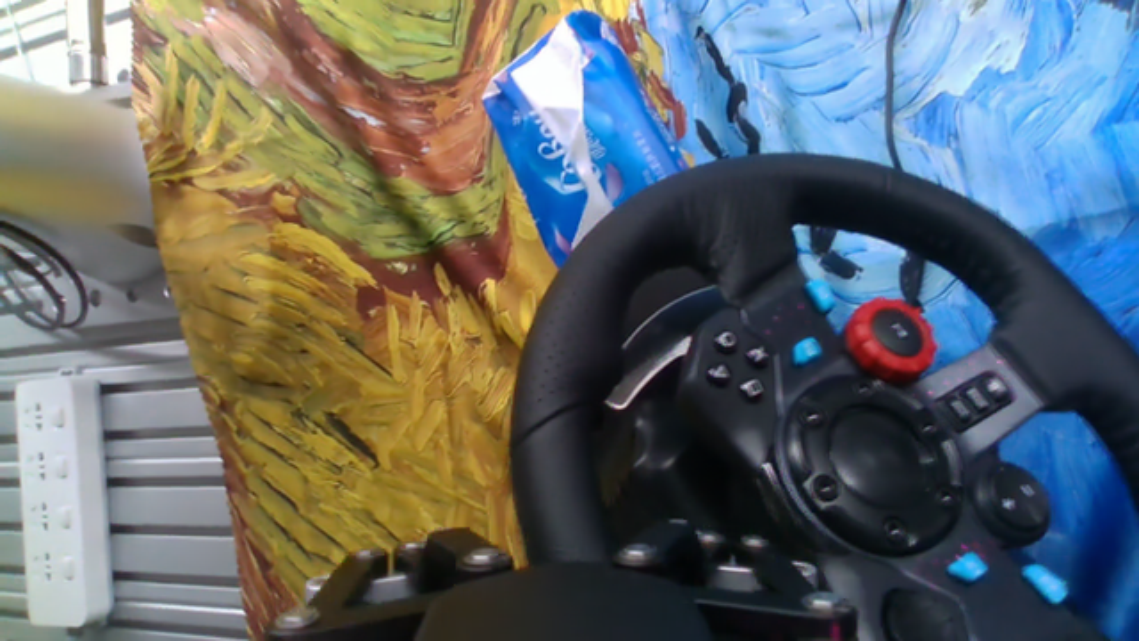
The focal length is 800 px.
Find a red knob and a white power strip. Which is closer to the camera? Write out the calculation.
Red knob: at (892, 346), depth ≈ 30.3 cm
White power strip: at (57, 401), depth ≈ 63.7 cm
Depths: 30.3 < 63.7
Answer: red knob
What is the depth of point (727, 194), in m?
0.31
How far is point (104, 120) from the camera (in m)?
0.57
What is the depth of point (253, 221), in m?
0.61
